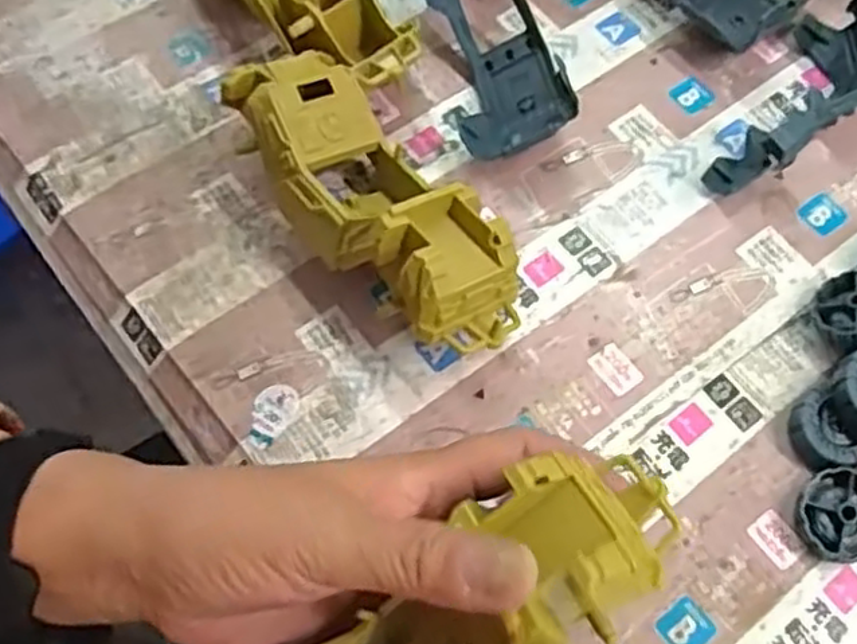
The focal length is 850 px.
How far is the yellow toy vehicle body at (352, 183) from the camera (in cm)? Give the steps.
Endpoints: (233, 70), (506, 339)
Physical size ~ 17.3 cm
Size in pixels = sqrt((506 - 233)**2 + (339 - 70)**2) = 383 px
Depth = focal length * physical size / size in pixels = 850 * 17.3 / 383 = 38.4 cm
